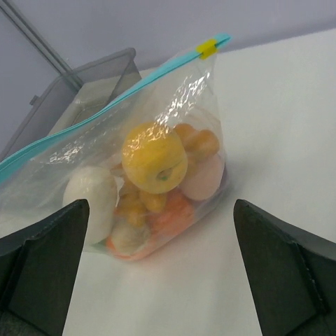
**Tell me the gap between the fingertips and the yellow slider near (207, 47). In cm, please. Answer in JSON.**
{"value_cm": 12.3}

